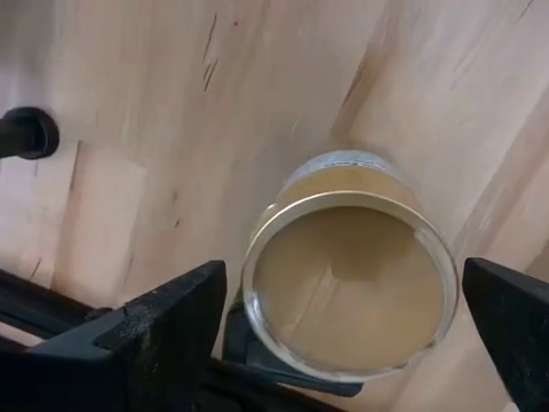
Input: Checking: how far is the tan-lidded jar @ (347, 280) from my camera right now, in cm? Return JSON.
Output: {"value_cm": 10.0}
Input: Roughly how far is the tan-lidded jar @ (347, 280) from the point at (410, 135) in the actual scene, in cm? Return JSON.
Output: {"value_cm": 11.7}
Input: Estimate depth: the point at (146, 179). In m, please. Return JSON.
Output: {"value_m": 0.223}
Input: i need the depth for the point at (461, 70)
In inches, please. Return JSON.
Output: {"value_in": 6.9}
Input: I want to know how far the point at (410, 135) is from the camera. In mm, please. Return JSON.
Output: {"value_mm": 189}
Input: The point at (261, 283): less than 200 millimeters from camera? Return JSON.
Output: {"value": true}
